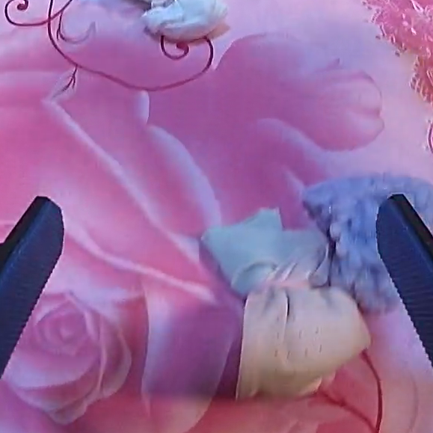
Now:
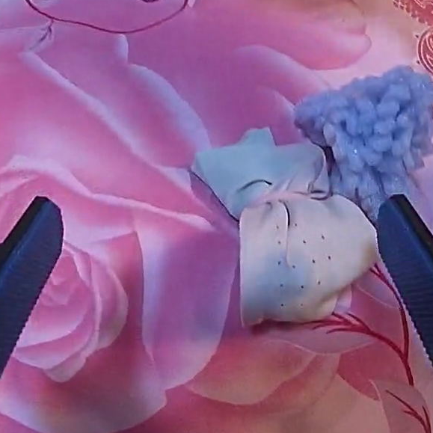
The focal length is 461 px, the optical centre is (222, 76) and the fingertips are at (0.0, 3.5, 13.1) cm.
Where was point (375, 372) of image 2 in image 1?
out of view
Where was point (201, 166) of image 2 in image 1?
[211, 240]
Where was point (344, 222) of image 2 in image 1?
[338, 316]
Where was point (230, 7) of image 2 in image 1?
[252, 75]
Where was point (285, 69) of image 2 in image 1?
[299, 147]
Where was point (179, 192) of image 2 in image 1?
[188, 262]
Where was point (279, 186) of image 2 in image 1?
[282, 270]
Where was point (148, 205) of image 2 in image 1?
[157, 271]
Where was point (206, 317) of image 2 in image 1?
[201, 381]
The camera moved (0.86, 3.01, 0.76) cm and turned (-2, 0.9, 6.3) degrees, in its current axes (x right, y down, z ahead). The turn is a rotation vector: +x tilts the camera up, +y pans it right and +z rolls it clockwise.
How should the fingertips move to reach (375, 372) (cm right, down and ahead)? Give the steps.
In image 1: out of view, so can't triangulate
Depth by eye ≈ 14.2 cm
Right of the camera ≈ 5.9 cm
Down from the camera ≈ 11.3 cm
Offset = (right, down, depth) − fingertips = (5.9, 11.3, 14.2) − (0.0, 3.5, 13.1) = (5.9, 7.8, 1.1) cm
Would closing now pinch that exact spot? no
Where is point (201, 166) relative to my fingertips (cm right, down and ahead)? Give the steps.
In image 1: (211, 240)
Lens distortion: too large to triangulate
Depth by eye ≈ 20.1 cm
Right of the camera = (x − centre x) × depth / focal length = (201 − 222) × 20.1 / 461 = -0.9 cm
Down from the camera = (y − centre y) × depth / focal length = (166 − 76) × 20.1 / 461 = 3.9 cm
Offset = (right, down, depth) − fingertips = (-0.9, 3.9, 20.1) − (0.0, 3.5, 13.1) = (-0.9, 0.4, 7.0) cm
Would closing now pinch that exact spot? no
